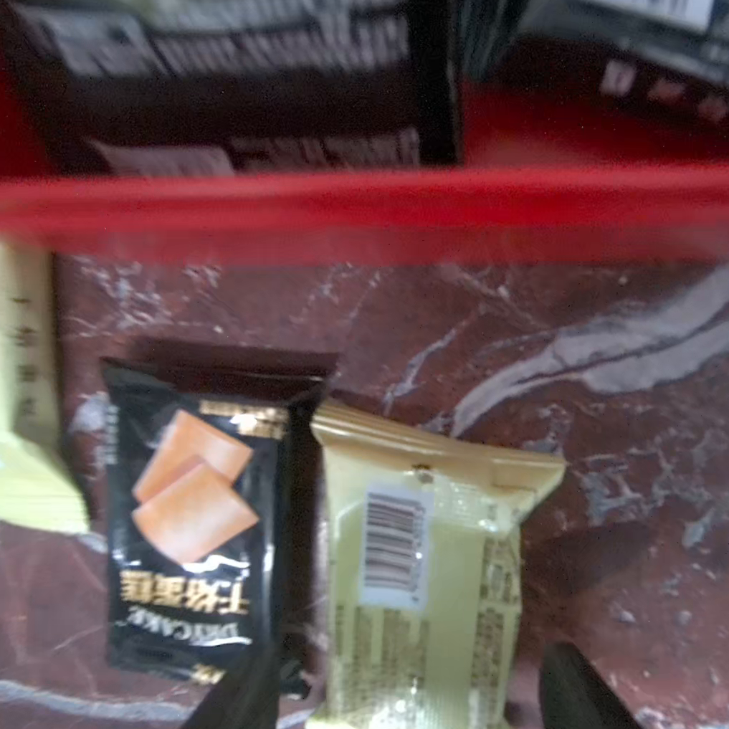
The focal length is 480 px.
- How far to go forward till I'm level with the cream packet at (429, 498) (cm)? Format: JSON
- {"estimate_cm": 1.7}
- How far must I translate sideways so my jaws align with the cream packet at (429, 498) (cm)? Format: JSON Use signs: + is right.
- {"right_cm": 0.4}
